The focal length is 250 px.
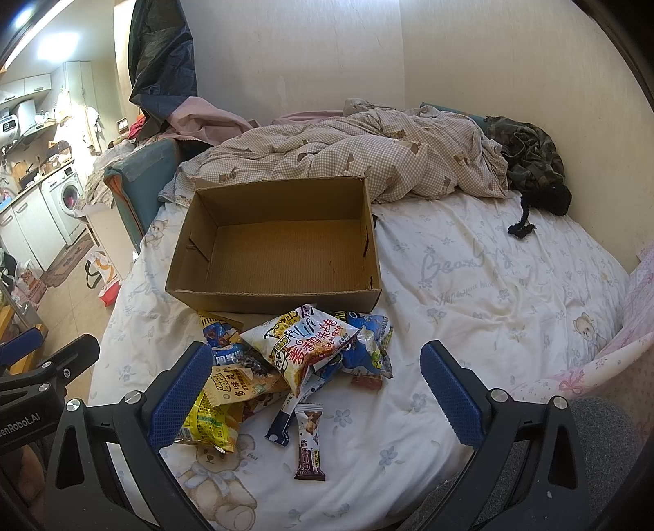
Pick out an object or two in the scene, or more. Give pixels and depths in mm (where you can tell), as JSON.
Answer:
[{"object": "white chip bag", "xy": [303, 343], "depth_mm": 238}, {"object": "pink bumper", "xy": [613, 347]}, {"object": "brown bar", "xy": [310, 441], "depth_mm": 208}]

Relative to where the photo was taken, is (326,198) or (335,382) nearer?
(335,382)

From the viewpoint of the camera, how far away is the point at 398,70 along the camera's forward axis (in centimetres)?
137.3

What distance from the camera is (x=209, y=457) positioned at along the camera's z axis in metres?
0.203

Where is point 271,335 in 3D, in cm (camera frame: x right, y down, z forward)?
(-4.7, 6.6, 25.1)

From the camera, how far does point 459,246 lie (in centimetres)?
44.7

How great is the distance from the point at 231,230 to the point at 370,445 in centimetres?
41.9

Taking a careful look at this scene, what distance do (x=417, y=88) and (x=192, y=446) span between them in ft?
6.964

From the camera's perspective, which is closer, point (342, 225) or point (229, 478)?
point (229, 478)

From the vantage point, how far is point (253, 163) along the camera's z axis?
74.9 centimetres

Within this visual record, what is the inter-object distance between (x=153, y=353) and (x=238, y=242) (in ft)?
0.814

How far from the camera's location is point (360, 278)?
39.8cm

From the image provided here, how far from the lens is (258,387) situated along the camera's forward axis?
237 mm

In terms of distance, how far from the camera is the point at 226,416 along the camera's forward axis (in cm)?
21.5

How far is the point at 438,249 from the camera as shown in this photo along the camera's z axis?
0.440 meters

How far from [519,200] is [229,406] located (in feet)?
3.056

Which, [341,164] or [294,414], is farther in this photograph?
[341,164]

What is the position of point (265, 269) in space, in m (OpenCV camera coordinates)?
(-0.085, -0.003, 0.415)
